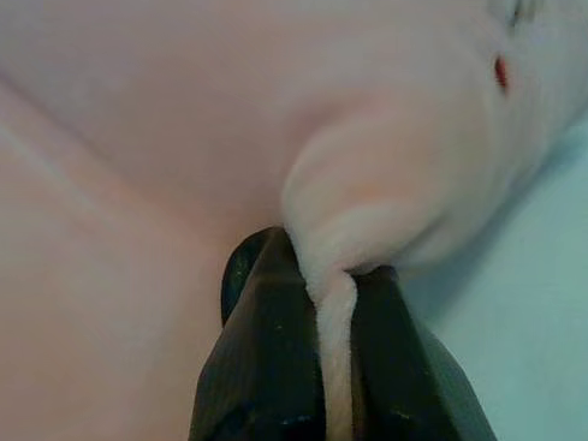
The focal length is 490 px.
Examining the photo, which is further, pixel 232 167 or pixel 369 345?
pixel 232 167

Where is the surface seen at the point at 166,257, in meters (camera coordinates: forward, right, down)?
(0.101, -0.027, 0.008)

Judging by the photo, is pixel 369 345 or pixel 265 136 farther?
pixel 265 136

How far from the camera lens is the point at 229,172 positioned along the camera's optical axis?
0.325 ft

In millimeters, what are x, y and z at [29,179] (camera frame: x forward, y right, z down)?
(101, -56, -9)

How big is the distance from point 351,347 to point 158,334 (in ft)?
0.153

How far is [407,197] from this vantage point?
80 millimetres

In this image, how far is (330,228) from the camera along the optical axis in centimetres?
7.5

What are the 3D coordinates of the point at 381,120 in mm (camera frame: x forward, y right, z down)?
(88, 15, -18)

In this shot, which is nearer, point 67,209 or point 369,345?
point 369,345

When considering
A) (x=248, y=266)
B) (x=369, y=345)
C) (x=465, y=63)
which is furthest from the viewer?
(x=465, y=63)

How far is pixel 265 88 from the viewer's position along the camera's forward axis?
9.8cm

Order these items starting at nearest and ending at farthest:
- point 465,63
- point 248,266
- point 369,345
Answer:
point 369,345 → point 248,266 → point 465,63

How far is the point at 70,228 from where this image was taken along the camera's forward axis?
10.0cm

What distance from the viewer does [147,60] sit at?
0.098m

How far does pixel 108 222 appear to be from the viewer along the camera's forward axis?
10.1 centimetres

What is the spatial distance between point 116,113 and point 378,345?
73 millimetres

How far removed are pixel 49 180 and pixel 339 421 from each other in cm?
7.7

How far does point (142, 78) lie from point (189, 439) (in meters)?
0.070

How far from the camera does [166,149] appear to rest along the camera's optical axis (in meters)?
0.101

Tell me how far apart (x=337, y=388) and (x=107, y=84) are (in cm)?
7.6

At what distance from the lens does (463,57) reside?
0.354ft

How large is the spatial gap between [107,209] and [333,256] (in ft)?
0.180
